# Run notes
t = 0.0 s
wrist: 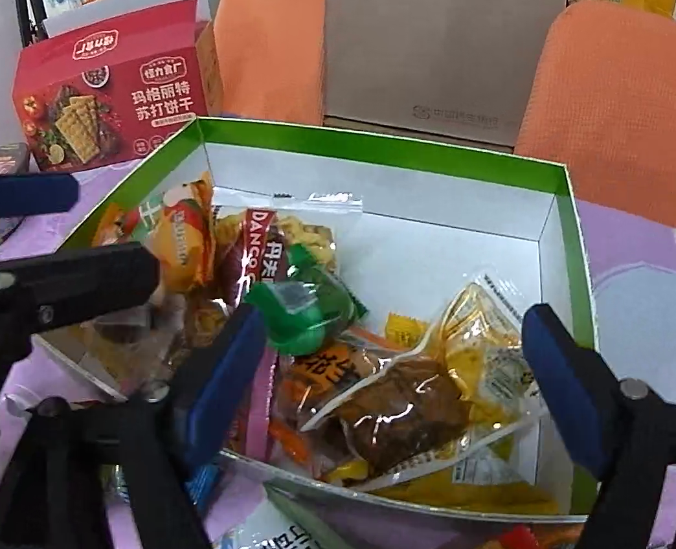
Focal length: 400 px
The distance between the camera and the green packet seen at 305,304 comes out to 164mm.
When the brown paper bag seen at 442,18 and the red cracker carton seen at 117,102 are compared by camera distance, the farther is the brown paper bag.
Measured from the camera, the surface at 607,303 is 222mm away.
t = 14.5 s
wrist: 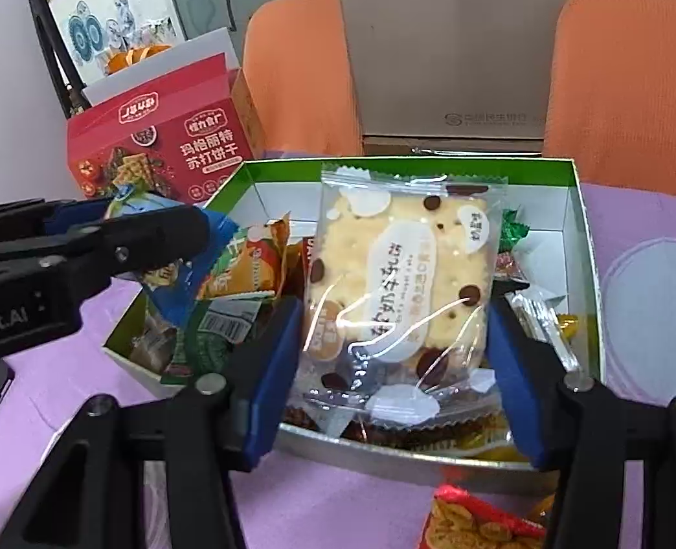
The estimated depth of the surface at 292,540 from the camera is 187mm.
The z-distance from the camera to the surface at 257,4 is 1026mm.
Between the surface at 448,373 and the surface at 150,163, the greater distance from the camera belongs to the surface at 150,163.
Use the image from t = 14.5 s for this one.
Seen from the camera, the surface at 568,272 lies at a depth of 242mm.
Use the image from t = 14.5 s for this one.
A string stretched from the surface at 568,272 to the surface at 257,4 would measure 1225mm.
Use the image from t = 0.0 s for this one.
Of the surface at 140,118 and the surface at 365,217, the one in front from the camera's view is the surface at 365,217.
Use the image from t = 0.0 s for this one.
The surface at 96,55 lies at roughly 297mm from the camera.
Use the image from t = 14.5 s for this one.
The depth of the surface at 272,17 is 785mm.
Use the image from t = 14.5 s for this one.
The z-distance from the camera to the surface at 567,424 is 67mm.
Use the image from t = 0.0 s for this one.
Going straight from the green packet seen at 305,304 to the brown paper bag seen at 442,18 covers 586mm.
